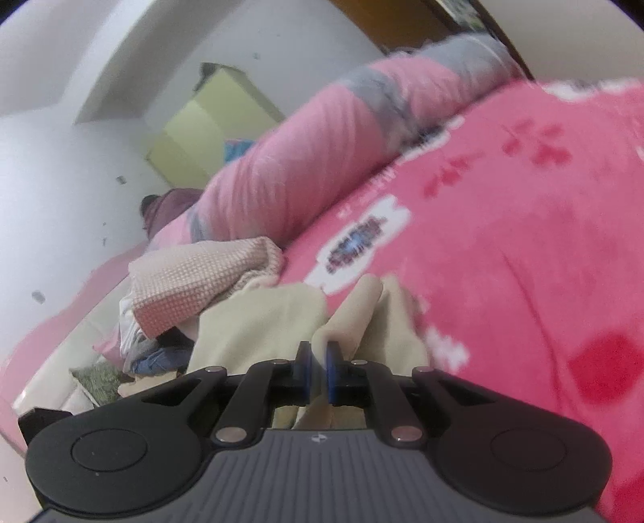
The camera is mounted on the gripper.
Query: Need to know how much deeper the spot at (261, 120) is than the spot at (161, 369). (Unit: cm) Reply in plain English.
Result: Behind the spot at (161, 369), at a greater camera distance, sits the spot at (261, 120), by 127.9 cm.
